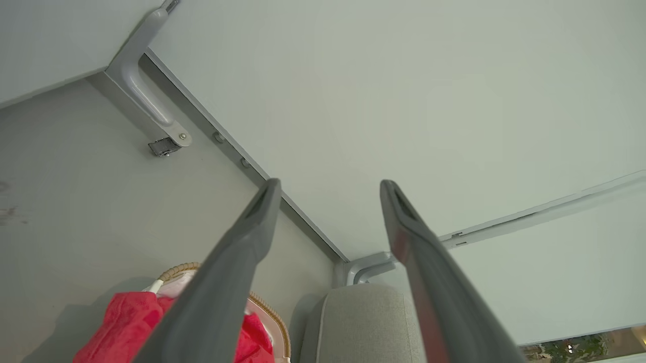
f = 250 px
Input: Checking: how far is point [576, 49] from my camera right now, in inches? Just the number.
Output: 17.9
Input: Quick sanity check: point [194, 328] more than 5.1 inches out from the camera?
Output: no
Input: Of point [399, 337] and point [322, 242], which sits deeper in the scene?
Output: point [322, 242]
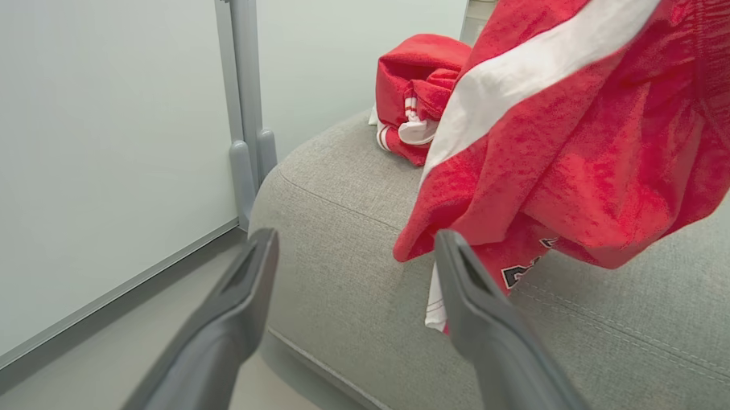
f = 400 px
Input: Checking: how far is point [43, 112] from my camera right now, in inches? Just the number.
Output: 17.1
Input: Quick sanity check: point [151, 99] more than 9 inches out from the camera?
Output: yes
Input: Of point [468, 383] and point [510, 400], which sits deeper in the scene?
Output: point [468, 383]
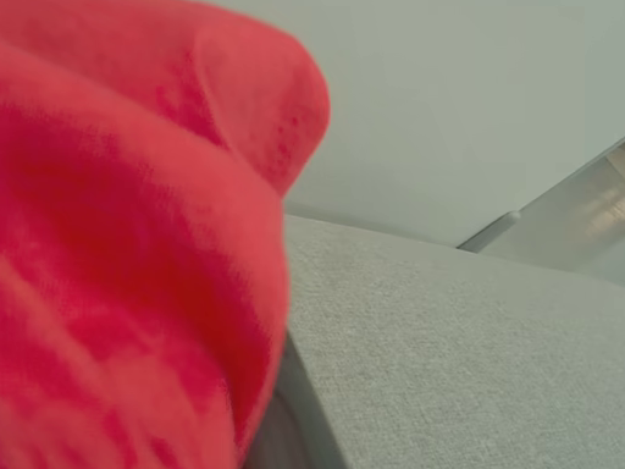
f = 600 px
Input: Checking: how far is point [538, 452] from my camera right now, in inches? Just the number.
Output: 15.0
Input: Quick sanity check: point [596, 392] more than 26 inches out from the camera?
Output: no
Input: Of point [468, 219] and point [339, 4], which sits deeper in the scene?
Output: point [468, 219]
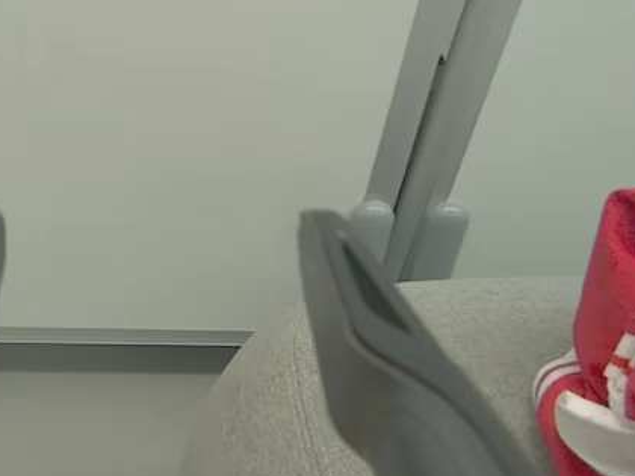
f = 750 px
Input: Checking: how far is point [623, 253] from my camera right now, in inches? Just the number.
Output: 11.6
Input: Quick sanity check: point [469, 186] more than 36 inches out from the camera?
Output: no
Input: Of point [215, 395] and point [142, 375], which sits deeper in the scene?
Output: point [142, 375]
